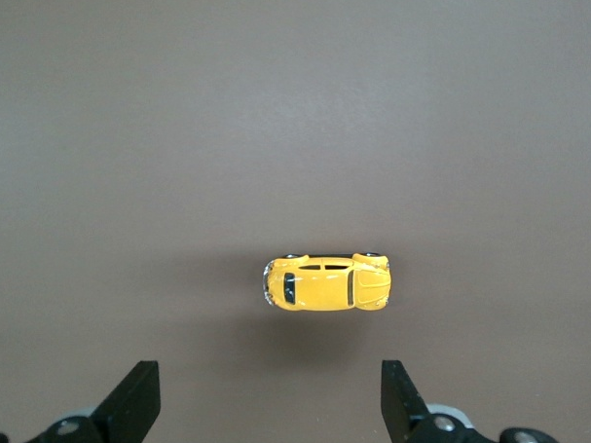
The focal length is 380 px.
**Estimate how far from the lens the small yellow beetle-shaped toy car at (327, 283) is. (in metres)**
It's about 0.306 metres away.

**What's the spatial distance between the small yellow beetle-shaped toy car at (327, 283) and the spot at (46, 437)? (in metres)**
They're about 0.226 metres apart.

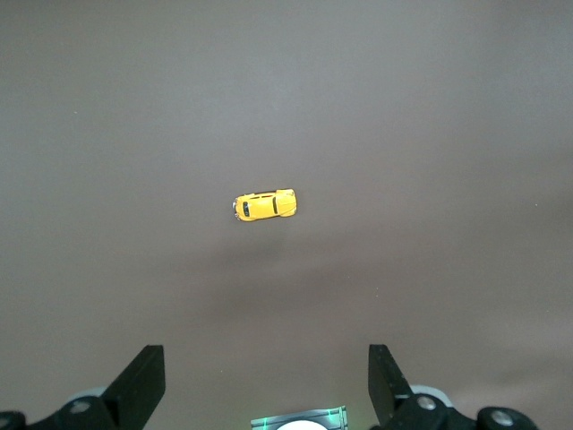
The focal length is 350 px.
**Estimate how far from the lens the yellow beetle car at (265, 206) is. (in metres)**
It's about 0.593 metres away.

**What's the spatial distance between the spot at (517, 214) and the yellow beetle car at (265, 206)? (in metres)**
They're about 0.478 metres apart.

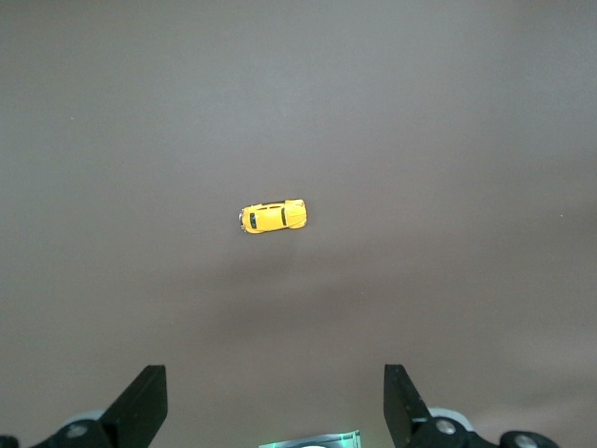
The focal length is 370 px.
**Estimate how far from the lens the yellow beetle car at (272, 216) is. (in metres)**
It's about 0.595 metres away.

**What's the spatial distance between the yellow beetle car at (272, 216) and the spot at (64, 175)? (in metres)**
They're about 0.346 metres apart.

